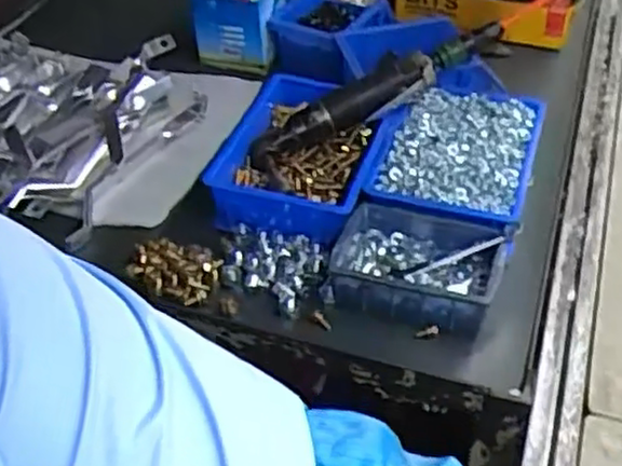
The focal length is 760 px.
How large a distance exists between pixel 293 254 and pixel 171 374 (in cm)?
45.8

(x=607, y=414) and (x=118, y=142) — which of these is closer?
(x=607, y=414)

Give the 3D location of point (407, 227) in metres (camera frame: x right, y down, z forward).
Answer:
(0.091, -0.006, 0.707)

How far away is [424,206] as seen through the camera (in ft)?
2.29

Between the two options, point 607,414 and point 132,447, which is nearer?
point 132,447

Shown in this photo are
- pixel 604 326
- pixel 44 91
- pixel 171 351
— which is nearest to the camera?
pixel 171 351

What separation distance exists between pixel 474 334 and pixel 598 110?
1.400 feet

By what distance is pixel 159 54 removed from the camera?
3.187ft

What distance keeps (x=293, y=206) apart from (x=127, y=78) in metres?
0.31

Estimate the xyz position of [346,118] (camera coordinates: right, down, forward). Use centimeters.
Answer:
(3.8, -12.3, 80.7)

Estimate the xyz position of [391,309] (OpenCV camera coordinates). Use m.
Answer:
(0.071, 0.067, 0.663)

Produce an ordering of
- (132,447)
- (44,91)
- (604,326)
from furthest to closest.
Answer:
(44,91) → (604,326) → (132,447)

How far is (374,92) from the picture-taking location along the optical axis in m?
0.79

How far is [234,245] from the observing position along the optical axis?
73.4 cm

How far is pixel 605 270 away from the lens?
2.412 feet

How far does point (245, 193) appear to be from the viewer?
72.3 cm

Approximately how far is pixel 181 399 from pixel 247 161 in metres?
0.55

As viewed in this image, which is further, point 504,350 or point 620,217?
point 620,217

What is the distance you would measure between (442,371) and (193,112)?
0.45 metres

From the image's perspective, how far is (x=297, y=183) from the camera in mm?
775

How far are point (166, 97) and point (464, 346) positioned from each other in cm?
46.7

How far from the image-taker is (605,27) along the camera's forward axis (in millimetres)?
1038

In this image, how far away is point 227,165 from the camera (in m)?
0.77
